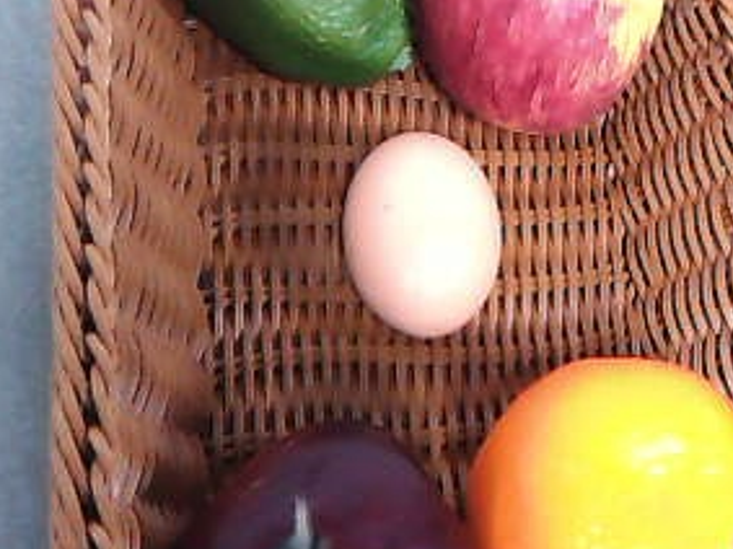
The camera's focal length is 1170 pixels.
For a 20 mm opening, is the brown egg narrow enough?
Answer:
No
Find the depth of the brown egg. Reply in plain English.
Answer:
The brown egg sits 311 mm from the camera.
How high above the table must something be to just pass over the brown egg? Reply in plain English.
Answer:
Measured up from the table, the highest point of the brown egg is at 52 mm.
